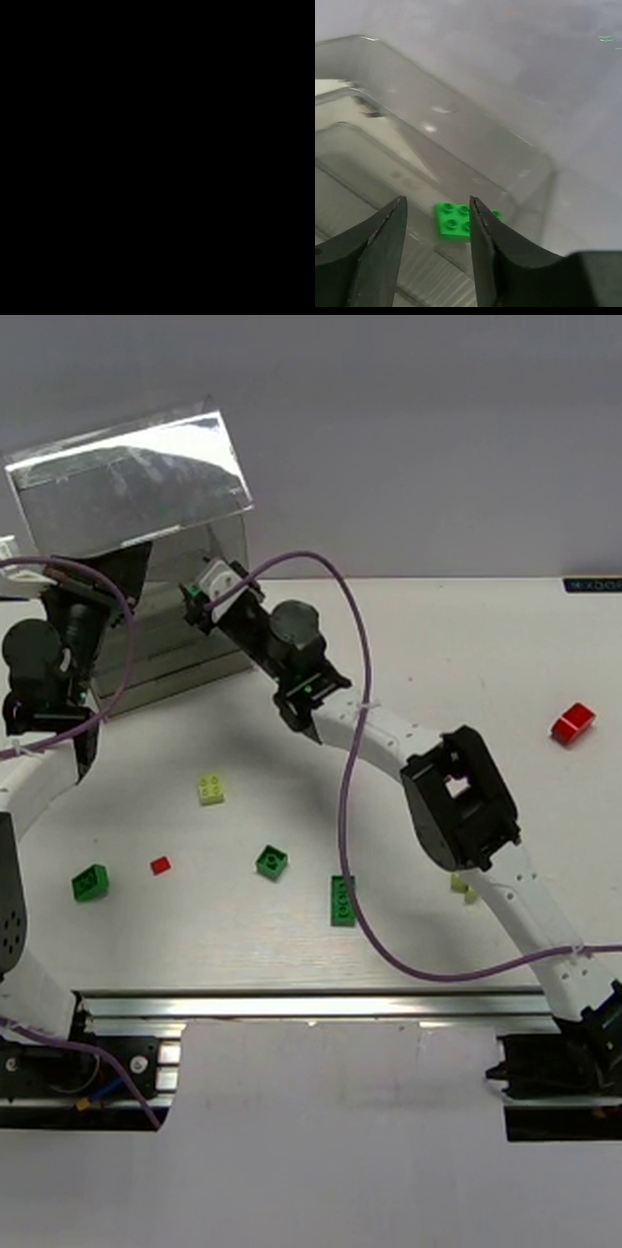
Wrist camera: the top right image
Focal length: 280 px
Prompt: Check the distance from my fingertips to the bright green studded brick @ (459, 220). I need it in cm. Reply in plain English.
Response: Distance from the fingertips to the bright green studded brick @ (459, 220): 8 cm.

